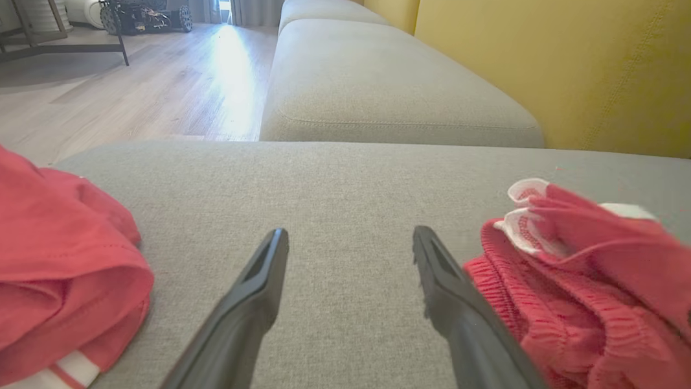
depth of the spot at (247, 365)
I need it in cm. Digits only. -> 6.7
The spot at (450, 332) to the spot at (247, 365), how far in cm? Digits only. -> 4.9
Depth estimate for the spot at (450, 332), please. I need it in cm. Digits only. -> 7.8
